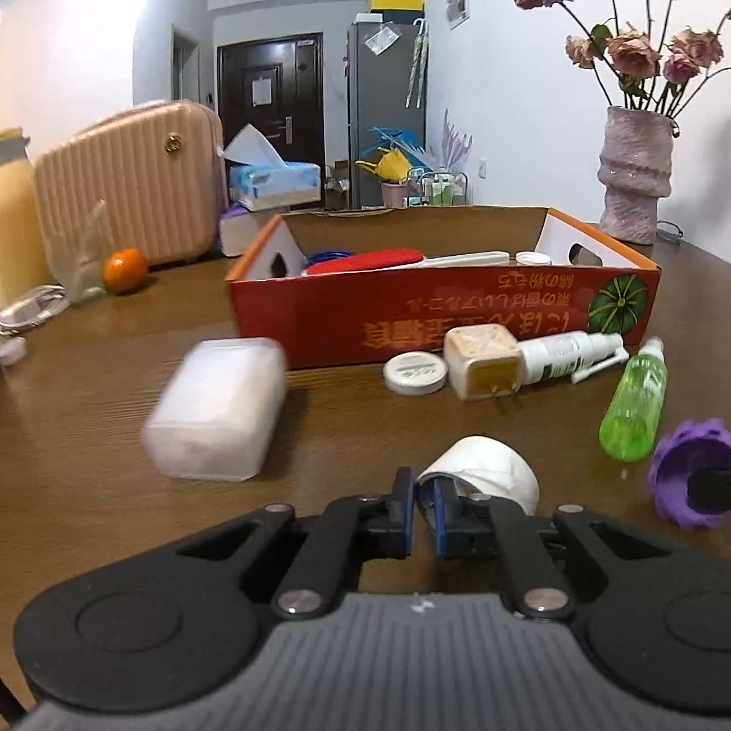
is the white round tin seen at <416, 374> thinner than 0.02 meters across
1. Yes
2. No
2

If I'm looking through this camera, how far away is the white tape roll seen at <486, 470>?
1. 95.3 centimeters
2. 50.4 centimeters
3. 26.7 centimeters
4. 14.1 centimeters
4

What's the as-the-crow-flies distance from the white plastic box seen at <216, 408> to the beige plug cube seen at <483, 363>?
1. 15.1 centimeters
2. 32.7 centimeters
1

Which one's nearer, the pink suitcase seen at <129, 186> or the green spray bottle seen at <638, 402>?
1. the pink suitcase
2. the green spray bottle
2

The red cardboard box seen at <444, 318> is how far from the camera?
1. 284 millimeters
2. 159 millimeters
1

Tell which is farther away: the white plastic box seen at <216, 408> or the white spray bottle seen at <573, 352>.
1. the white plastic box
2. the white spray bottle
2

